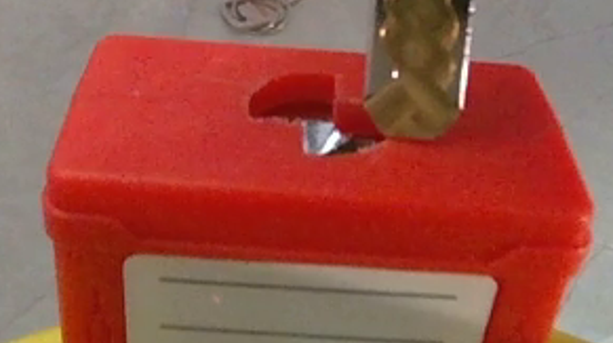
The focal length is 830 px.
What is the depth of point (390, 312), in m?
0.06
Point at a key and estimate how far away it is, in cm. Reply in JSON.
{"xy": [260, 9], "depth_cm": 33.0}
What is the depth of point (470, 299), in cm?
6.2
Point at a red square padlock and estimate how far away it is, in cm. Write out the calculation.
Position in the image: (306, 335)
Edge pixels: (59, 284), (555, 319)
Span in pixels = sqrt((555 - 59)^2 + (319 - 284)^2) = 497 px
True span ≈ 3.8 cm
Depth = focal length * true span / span in pixels = 830 * 3.8 / 497 = 6.3 cm
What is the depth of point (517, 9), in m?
0.33
